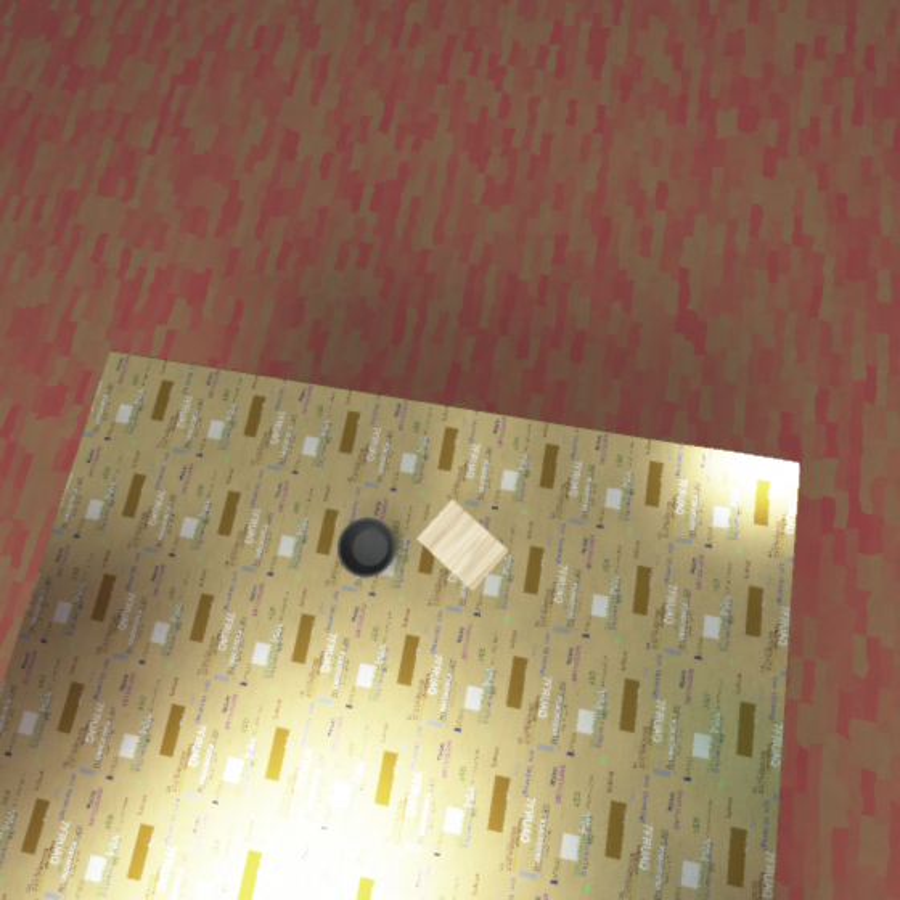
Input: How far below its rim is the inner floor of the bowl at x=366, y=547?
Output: 2.7 cm
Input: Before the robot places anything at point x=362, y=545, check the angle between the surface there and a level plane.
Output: 1 degree
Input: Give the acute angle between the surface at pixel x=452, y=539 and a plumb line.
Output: 90 degrees
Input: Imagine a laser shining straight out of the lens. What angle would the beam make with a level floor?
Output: 78 degrees
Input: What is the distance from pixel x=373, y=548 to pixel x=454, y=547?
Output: 24.7 cm
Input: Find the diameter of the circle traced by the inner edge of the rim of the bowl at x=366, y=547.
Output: 8.0 cm
